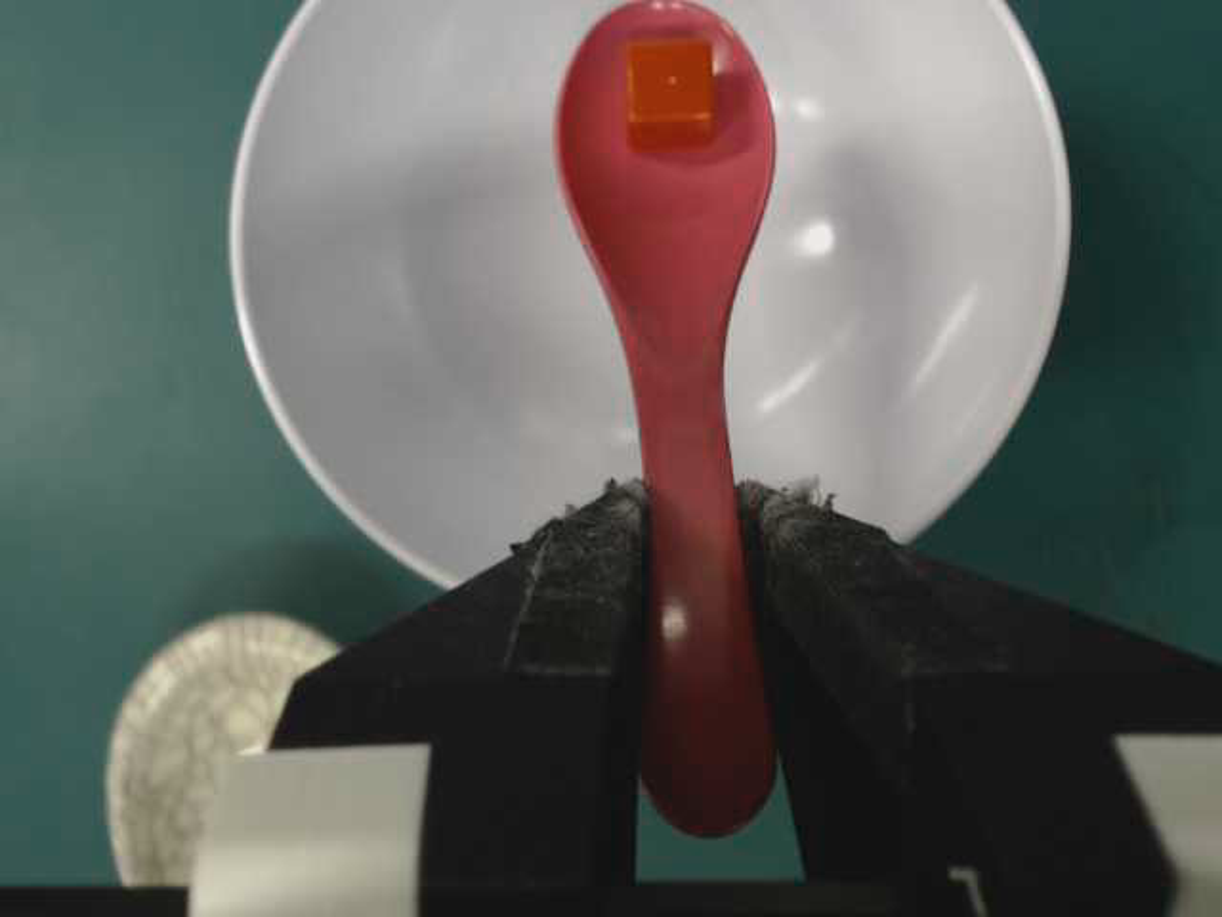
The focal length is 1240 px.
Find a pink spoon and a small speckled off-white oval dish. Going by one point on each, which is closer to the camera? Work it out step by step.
Pink spoon: at (669, 218), depth ≈ 16.3 cm
Small speckled off-white oval dish: at (205, 702), depth ≈ 26.5 cm
Depths: 16.3 < 26.5
Closer to the camera: pink spoon
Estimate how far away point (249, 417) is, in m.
0.293
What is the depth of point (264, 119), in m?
0.231
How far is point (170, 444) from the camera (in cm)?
29.4
